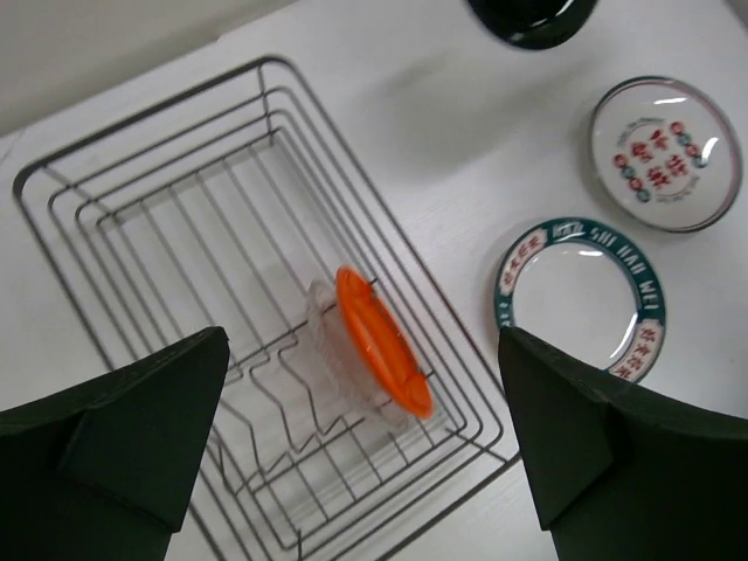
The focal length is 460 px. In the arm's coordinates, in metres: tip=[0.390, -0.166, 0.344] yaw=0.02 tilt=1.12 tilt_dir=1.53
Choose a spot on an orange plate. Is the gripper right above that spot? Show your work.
Orange plate: pixel (378, 338)
Where the gripper would land: (335, 373)
Gap right in the image ≈ 0.031 m
Gap up in the image ≈ 0.024 m
Image right, in the arm's axes = (cos(yaw), sin(yaw)) = (cos(0.02), sin(0.02)) = (1.000, 0.020)
Image up, in the arm's axes = (-sin(yaw), cos(yaw)) = (-0.020, 1.000)
Move = gap right × image right + gap up × image up = 0.031 × (1.000, 0.020) + 0.024 × (-0.020, 1.000) = (0.031, 0.025) m
New position = tip + move = (0.390, -0.166) + (0.031, 0.025) = (0.421, -0.141) m
Distance to move = √(0.031² + 0.025²) = 0.040 m
Lined up (within 0.02 m)? 0.040 ≥ 0.02, so no
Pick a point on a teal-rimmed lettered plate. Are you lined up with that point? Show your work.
Teal-rimmed lettered plate: pixel (577, 285)
Where the gripper would land: (335, 373)
Gap right in the image ≈ 0.271 m
Gap up in the image ≈ 0.096 m
Image right, in the arm's axes = (cos(yaw), sin(yaw)) = (cos(0.02), sin(0.02)) = (1.000, 0.020)
Image up, in the arm's axes = (-sin(yaw), cos(yaw)) = (-0.020, 1.000)
Move = gap right × image right + gap up × image up = 0.271 × (1.000, 0.020) + 0.096 × (-0.020, 1.000) = (0.269, 0.101) m
New position = tip + move = (0.390, -0.166) + (0.269, 0.101) = (0.659, -0.065) m
Distance to move = √(0.269² + 0.101²) = 0.287 m
Lined up (within 0.02 m)? 0.287 ≥ 0.02, so no
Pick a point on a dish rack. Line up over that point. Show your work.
Dish rack: pixel (195, 215)
Where the gripper would land: (335, 373)
Gap right in the image ≈ -0.147 m
Gap up in the image ≈ 0.162 m
Image right, in the arm's axes = (cos(yaw), sin(yaw)) = (cos(0.02), sin(0.02)) = (1.000, 0.020)
Image up, in the arm's axes = (-sin(yaw), cos(yaw)) = (-0.020, 1.000)
Move = gap right × image right + gap up × image up = -0.147 × (1.000, 0.020) + 0.162 × (-0.020, 1.000) = (-0.150, 0.159) m
New position = tip + move = (0.390, -0.166) + (-0.150, 0.159) = (0.240, -0.007) m
Distance to move = √((-0.150)² + 0.159²) = 0.219 m
Lined up to begin with (within 0.02 m)? 0.219 ≥ 0.02, so no
